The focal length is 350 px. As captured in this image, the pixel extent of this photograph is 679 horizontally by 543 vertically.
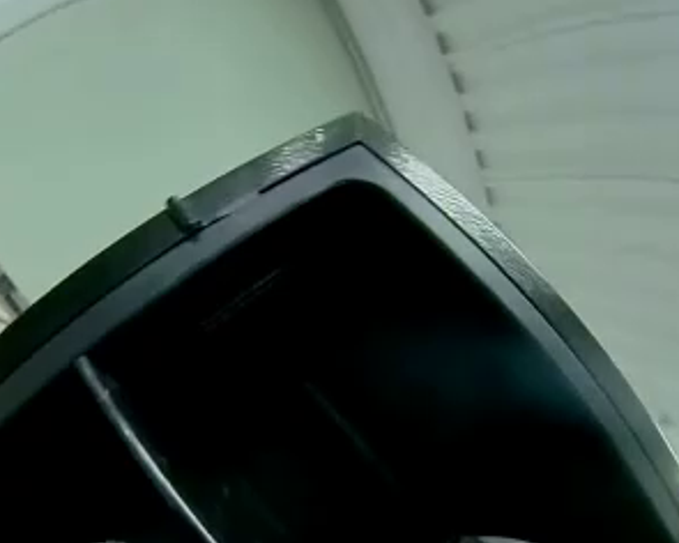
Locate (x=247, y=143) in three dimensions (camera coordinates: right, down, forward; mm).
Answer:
(-413, -612, 1633)

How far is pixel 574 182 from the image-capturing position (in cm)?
173.4

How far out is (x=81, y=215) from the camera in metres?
1.238

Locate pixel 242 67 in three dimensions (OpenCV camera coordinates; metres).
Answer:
(-0.422, -0.986, 1.601)

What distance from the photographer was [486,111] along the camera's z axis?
1929 millimetres

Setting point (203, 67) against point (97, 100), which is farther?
point (203, 67)

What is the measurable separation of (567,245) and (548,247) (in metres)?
0.123

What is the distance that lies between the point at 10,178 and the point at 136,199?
0.527m

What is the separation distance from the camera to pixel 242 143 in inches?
63.87

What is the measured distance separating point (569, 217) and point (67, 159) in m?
2.405

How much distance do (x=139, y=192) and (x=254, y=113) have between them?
25.56 inches

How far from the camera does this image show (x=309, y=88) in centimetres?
180.5

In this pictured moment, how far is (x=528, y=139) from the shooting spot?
1824 mm

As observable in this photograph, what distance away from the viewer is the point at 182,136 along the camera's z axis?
57.61 inches

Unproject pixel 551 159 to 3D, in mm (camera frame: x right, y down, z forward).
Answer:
(1101, -631, 1778)

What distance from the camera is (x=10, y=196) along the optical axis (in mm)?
1068

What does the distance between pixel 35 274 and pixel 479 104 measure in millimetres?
2325

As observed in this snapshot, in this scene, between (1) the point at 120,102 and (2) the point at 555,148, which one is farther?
(2) the point at 555,148

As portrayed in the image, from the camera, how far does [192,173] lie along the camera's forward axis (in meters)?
1.496

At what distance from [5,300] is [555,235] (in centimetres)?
275.4
